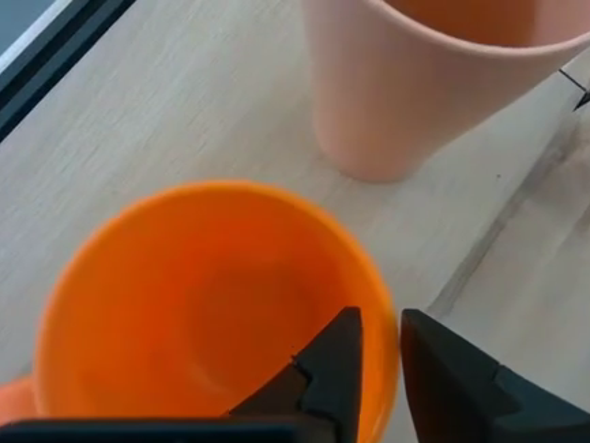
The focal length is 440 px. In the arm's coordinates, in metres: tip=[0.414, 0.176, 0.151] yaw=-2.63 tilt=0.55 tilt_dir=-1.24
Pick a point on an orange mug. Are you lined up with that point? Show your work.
Orange mug: at (196, 321)
Where the gripper would land: (382, 326)
Offset right in the picture ≈ -0.054 m
Offset up in the picture ≈ 0.003 m
Picture right, in the arm's axes = (cos(yaw), sin(yaw)) = (cos(-2.63), sin(-2.63)) = (-0.872, -0.490)
Picture up, in the arm's axes = (-sin(yaw), cos(yaw)) = (0.490, -0.872)
Move = offset right · picture right + offset up · picture up = -0.054 · (-0.872, -0.490) + 0.003 · (0.490, -0.872) = (0.049, 0.024) m
New position = tip + move = (0.414, 0.176) + (0.049, 0.024) = (0.463, 0.200) m
Length of the move = √(0.049² + 0.024²) = 0.055 m
Lined up (within 0.02 m)? 0.055 ≥ 0.02, so no
